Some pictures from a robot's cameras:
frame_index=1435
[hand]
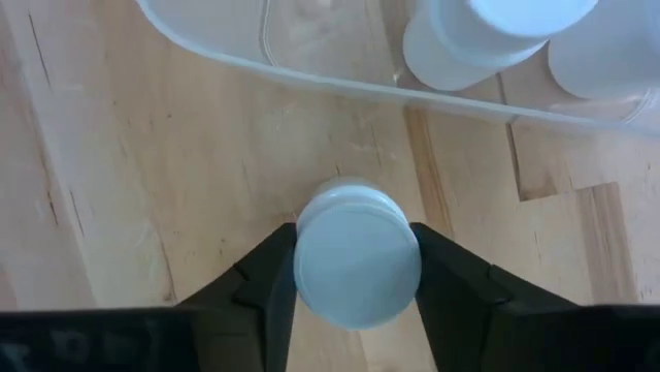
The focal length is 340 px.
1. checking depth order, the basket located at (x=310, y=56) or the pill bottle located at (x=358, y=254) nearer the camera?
pill bottle
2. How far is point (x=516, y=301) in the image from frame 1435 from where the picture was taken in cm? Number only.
6.1
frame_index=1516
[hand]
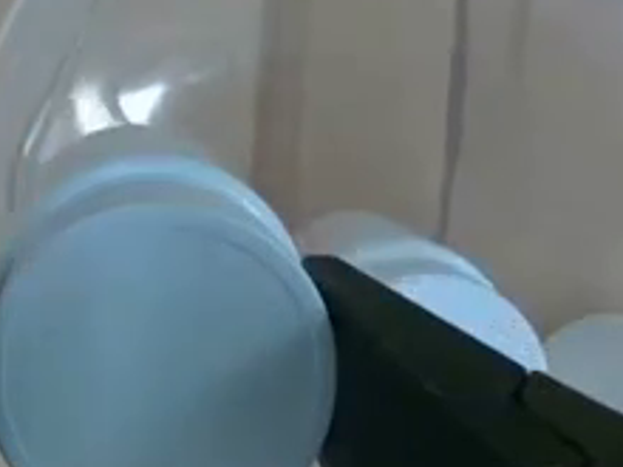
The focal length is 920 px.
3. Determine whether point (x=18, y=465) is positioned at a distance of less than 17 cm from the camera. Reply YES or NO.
YES.
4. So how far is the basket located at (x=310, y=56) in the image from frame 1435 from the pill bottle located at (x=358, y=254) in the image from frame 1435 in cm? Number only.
10.3
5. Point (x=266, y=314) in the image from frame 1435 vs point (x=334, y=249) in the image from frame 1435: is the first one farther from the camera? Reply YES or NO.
NO.
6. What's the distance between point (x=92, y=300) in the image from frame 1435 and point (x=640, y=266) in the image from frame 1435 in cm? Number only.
28.1
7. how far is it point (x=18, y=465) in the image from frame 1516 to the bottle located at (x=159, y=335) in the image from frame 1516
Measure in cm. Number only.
2.0
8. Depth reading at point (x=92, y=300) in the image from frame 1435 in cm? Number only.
18.4
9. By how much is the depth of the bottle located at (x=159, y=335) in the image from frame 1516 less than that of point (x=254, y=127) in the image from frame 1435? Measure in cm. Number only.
7.0
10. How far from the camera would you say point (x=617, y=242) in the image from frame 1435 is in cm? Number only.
15.8
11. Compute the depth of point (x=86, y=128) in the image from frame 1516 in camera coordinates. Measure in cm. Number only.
21.8
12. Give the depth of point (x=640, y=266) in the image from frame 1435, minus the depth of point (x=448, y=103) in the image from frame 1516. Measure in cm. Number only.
-7.1
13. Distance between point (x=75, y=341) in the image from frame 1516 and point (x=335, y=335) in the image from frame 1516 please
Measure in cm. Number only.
2.6
